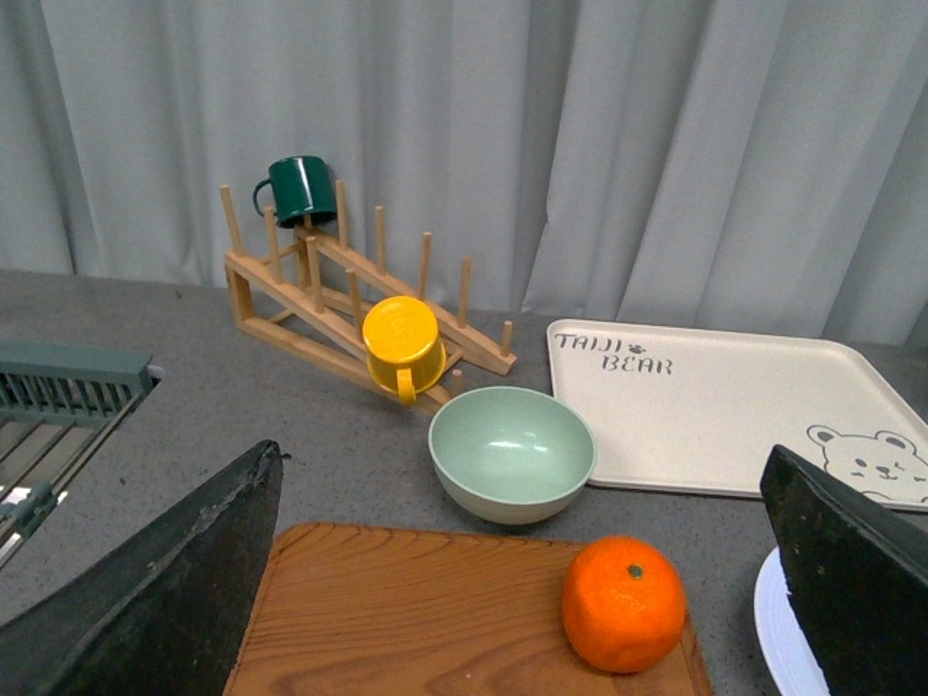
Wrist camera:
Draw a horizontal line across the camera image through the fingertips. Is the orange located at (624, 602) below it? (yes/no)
Yes

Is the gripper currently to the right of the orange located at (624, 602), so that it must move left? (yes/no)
No

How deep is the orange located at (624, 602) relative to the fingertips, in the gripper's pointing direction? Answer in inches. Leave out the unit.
5.4

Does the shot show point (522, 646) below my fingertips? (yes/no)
Yes

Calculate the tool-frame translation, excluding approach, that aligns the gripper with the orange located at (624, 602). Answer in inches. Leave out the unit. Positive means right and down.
(3.2, 8.6)

